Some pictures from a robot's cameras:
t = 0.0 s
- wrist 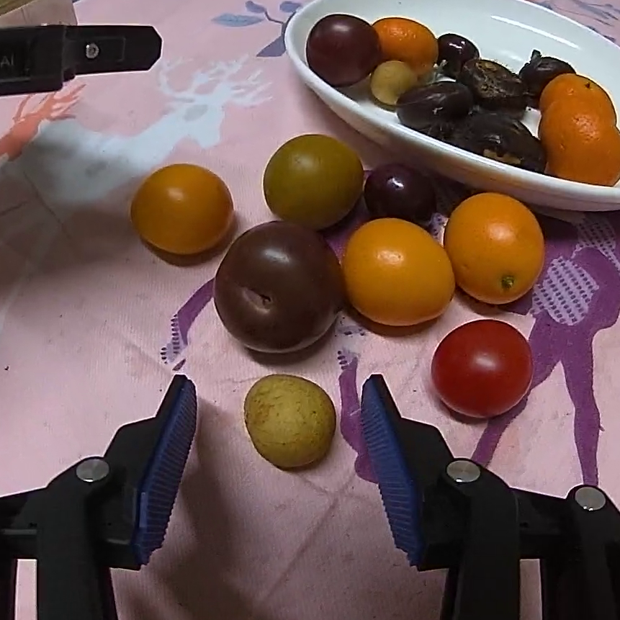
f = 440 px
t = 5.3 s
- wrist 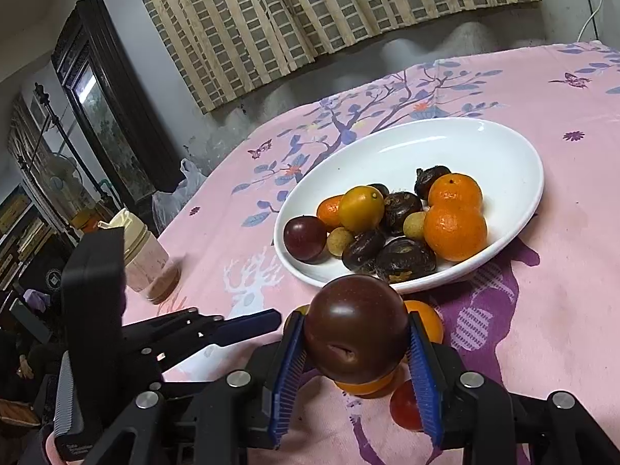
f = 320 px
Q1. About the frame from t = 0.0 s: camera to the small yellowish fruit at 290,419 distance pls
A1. approximately 112 millimeters

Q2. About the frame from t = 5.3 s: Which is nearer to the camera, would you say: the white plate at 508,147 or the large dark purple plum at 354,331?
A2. the large dark purple plum

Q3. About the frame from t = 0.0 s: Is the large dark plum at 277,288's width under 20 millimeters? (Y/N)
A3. N

